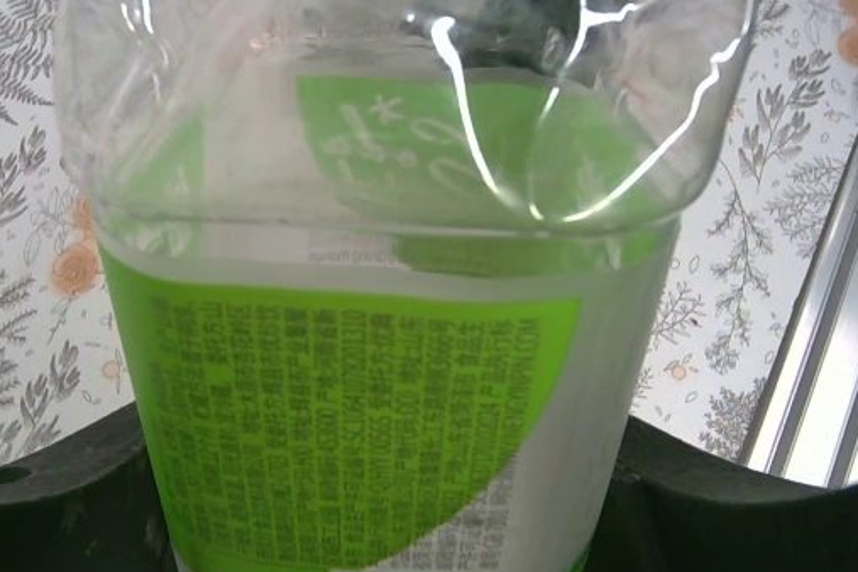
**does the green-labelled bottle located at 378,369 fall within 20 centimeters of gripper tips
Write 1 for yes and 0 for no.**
1

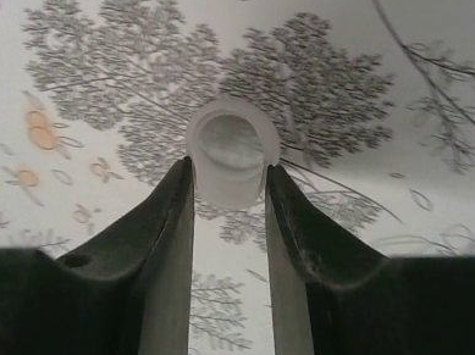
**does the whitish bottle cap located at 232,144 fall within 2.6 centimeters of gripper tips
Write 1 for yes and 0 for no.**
1

